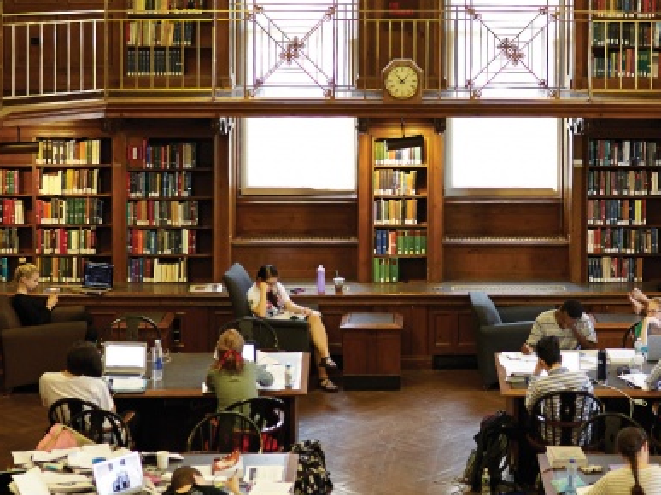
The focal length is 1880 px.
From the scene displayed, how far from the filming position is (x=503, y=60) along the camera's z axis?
49.0 ft

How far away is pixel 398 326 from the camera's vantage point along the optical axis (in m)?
14.1

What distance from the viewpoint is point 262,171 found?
1581cm

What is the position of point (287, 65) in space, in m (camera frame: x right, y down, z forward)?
(-0.34, -1.45, 15.05)

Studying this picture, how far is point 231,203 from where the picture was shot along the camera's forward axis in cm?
1542

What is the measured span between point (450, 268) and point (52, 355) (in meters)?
3.55

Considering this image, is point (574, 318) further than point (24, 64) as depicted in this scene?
No

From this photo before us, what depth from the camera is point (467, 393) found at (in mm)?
13956

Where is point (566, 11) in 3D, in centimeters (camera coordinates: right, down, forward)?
(190, -191, 1515)

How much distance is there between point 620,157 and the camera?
1520 cm

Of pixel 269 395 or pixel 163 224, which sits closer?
pixel 269 395

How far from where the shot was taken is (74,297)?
14.7m

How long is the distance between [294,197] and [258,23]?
1511 mm

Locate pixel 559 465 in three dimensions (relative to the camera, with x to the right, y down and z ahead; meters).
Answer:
(1.15, 1.10, 9.43)

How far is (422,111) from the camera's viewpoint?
14597 mm

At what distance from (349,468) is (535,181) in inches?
181

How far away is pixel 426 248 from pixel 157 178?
7.37ft

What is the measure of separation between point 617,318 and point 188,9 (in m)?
4.32

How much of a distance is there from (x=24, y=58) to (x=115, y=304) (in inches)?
90.9

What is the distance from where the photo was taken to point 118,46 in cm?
1549

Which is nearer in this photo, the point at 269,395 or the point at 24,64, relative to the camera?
the point at 269,395
